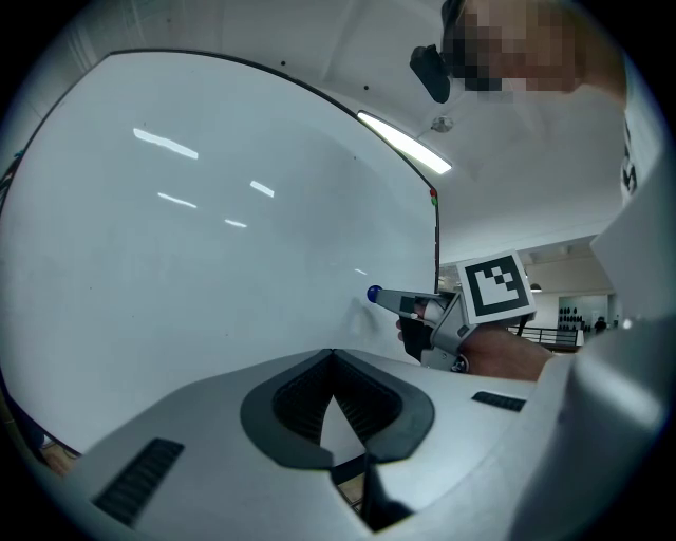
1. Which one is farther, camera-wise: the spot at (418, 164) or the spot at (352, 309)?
spot at (418, 164)
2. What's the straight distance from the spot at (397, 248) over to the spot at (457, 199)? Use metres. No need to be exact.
3.21
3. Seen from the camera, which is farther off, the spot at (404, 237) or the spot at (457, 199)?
spot at (457, 199)
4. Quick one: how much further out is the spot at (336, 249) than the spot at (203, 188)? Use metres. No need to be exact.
0.11
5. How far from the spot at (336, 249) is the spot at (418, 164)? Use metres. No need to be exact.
2.50
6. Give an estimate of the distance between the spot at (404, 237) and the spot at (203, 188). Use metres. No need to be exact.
0.41
